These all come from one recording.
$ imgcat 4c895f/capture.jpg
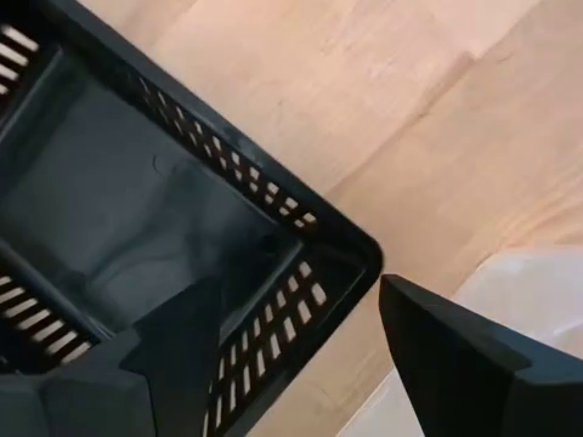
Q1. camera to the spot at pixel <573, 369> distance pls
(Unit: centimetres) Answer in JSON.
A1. {"answer_cm": 5.6}

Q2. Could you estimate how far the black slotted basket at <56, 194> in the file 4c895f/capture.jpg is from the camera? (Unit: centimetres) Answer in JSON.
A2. {"answer_cm": 15.8}

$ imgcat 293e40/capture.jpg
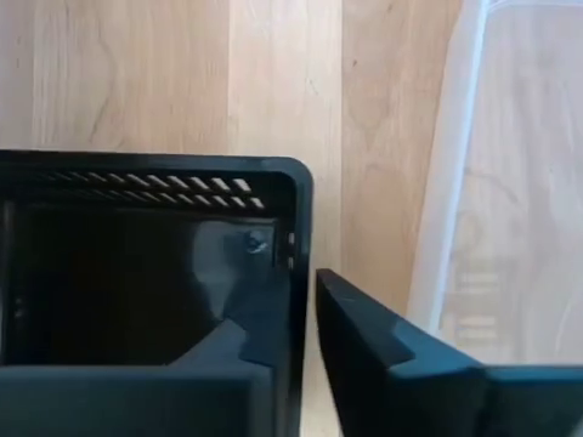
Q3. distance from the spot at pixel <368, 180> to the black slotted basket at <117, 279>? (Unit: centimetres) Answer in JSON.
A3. {"answer_cm": 11.2}

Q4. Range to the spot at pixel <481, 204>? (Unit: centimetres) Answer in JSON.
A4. {"answer_cm": 15.5}

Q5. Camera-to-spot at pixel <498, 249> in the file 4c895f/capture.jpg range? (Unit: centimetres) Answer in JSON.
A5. {"answer_cm": 16.3}

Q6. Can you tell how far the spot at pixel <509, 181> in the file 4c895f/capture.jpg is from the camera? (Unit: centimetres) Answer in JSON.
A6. {"answer_cm": 16.1}

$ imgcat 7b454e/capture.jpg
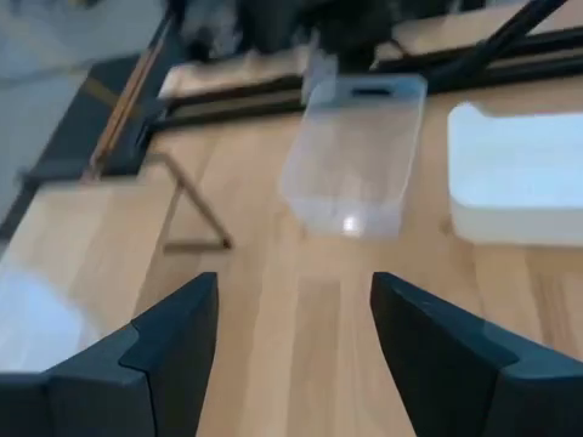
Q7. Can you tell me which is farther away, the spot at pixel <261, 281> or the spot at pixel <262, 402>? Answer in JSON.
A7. {"answer": "spot at pixel <261, 281>"}

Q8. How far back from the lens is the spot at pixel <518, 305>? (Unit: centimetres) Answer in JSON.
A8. {"answer_cm": 40.1}

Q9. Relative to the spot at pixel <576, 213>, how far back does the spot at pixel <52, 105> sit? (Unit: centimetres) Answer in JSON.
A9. {"answer_cm": 206.2}

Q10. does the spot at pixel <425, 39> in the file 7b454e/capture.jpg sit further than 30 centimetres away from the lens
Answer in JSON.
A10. {"answer": true}

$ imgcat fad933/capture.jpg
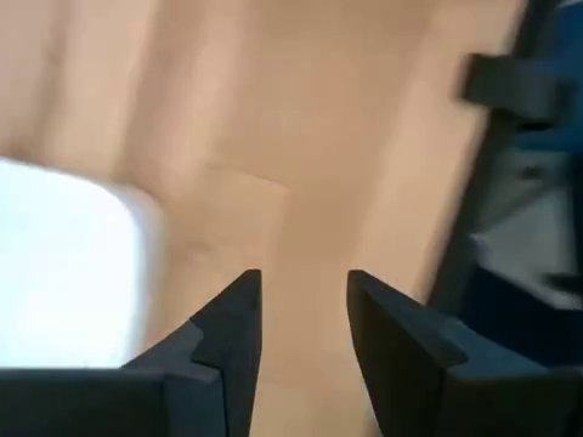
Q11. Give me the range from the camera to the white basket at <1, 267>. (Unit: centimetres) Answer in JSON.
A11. {"answer_cm": 21.1}

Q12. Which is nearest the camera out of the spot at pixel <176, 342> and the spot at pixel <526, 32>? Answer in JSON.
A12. {"answer": "spot at pixel <176, 342>"}

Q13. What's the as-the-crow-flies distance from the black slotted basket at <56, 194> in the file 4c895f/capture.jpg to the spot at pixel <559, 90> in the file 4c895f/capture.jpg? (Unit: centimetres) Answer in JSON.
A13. {"answer_cm": 20.6}

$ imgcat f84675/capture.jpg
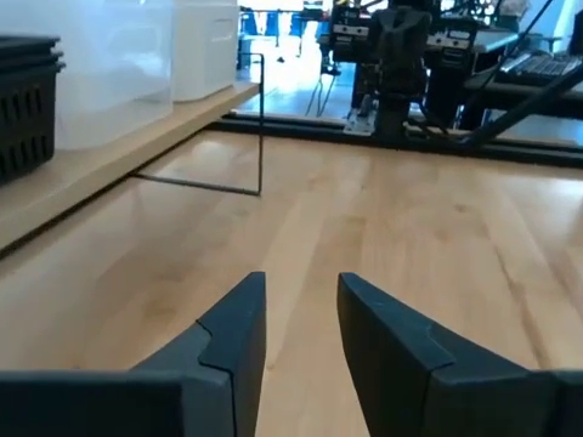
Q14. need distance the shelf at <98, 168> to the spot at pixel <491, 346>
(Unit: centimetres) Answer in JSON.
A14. {"answer_cm": 32.0}

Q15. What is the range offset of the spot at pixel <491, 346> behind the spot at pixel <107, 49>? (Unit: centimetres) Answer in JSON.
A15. {"answer_cm": 8.7}

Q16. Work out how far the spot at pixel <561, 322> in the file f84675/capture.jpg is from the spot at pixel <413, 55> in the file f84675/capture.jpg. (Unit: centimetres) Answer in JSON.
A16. {"answer_cm": 35.6}

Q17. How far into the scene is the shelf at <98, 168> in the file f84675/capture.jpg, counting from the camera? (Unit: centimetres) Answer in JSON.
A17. {"answer_cm": 22.8}

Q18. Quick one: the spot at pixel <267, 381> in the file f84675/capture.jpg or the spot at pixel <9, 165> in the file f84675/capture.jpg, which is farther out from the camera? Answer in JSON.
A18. {"answer": "spot at pixel <267, 381> in the file f84675/capture.jpg"}

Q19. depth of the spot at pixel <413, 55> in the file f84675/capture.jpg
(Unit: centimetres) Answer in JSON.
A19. {"answer_cm": 52.4}

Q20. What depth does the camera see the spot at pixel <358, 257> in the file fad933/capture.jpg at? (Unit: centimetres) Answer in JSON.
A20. {"answer_cm": 24.1}

